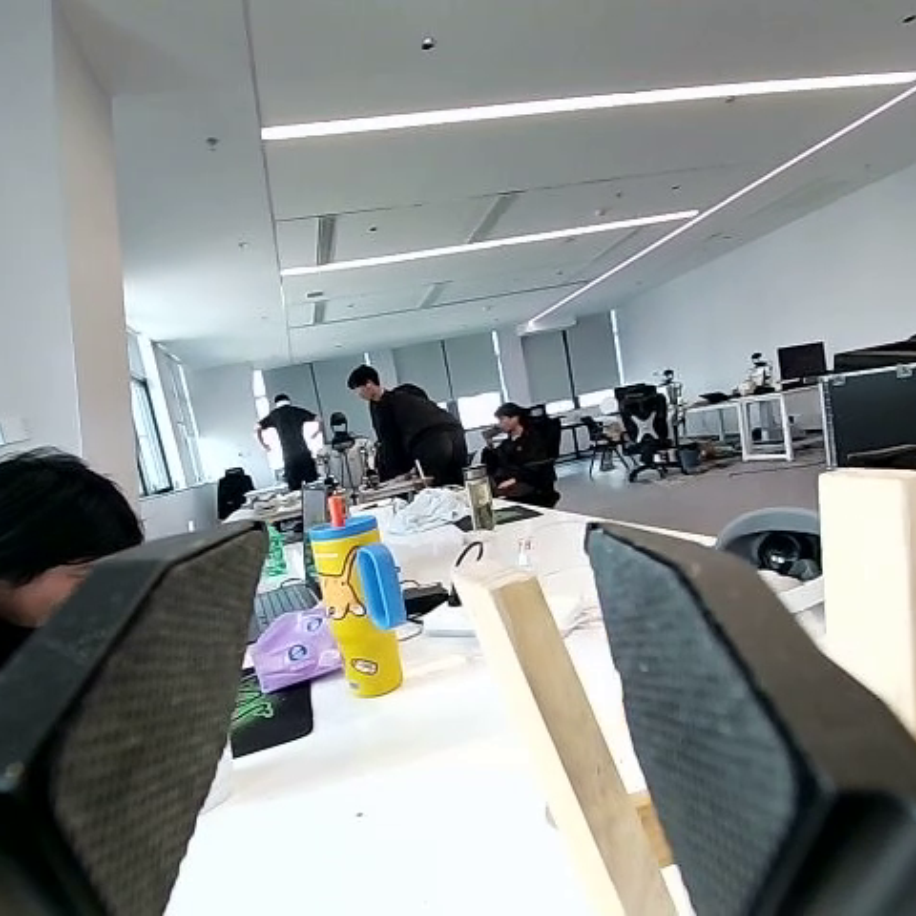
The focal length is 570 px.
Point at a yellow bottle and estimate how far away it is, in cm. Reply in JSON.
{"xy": [361, 592], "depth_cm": 66.0}
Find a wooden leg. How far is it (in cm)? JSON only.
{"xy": [878, 514], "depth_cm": 22.9}
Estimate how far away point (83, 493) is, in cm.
91.7
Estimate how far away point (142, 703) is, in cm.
6.5
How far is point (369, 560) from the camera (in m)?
0.642
